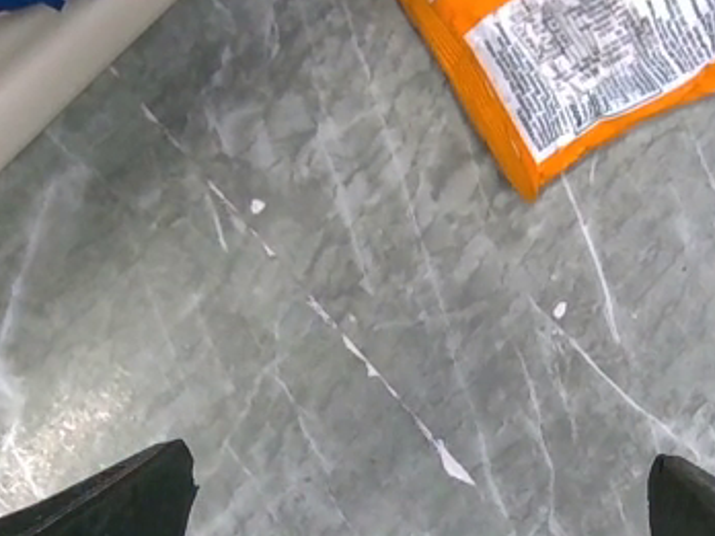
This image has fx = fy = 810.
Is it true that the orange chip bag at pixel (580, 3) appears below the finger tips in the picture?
No.
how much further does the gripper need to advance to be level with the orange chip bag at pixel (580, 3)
Something like 270 mm.
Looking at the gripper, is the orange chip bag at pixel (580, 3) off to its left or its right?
Right, judging by the image.
